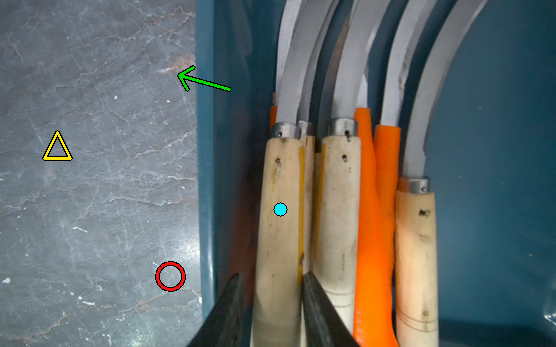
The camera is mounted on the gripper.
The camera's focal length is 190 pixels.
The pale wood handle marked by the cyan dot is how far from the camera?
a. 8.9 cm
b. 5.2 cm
a. 8.9 cm
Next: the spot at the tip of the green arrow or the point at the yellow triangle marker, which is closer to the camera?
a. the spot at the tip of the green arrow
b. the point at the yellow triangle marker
a. the spot at the tip of the green arrow
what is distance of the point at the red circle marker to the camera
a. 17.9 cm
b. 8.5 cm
a. 17.9 cm
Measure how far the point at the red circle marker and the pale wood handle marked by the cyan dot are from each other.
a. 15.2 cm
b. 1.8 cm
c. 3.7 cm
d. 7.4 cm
a. 15.2 cm
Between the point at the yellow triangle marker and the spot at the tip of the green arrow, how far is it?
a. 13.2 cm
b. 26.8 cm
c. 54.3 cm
a. 13.2 cm
